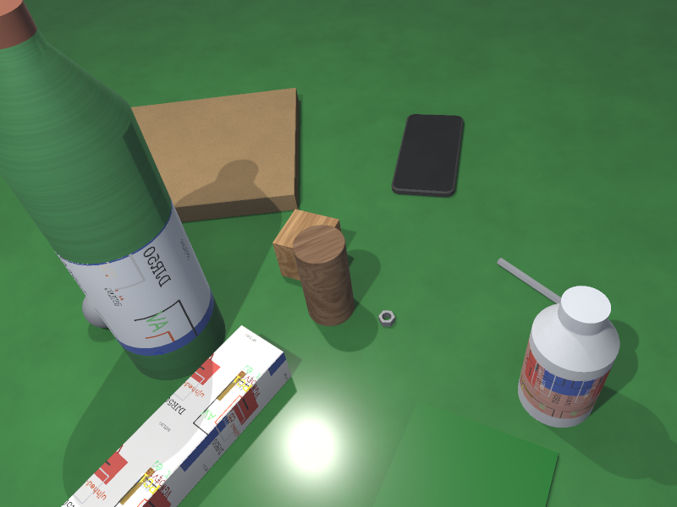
Prompt: What's the camera depth reading for the cylinder near <324, 274>? Use a full sentence.
Response: The image puts the cylinder near <324, 274> at a depth of 47.0cm.

Prompt: Can you tell me whether the spot at pixel <448, 421> or the box near <226, 153> is closer to the camera? Use a full sentence.
Response: Measured from the camera, the closer of the spot at pixel <448, 421> and the box near <226, 153> is the spot at pixel <448, 421>.

Prompt: Judge whether the phone near <428, 155> lies more than 45cm away from the camera. Answer yes or no.
Response: yes

